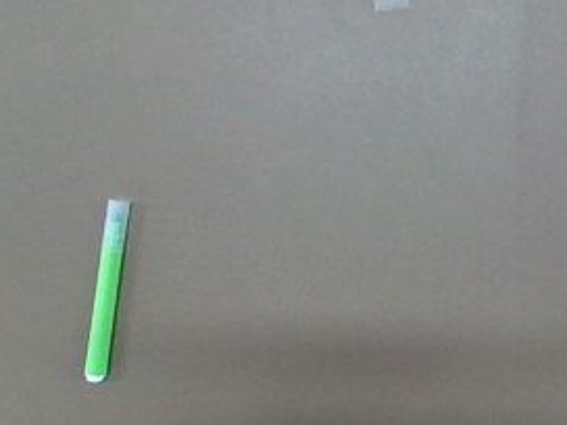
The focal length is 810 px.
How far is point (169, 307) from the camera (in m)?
0.58
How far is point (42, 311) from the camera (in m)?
0.58
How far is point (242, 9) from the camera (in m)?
0.57
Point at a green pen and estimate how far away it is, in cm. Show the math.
Location: (115, 221)
Opposite edges: (95, 382), (119, 201)
Apparent size = sqrt((119 - 95)^2 + (382 - 201)^2) = 183 px
Actual size ≈ 13.3 cm
Distance from the camera = focal length * actual size / apparent size = 810 * 13.3 / 183 = 58.9 cm
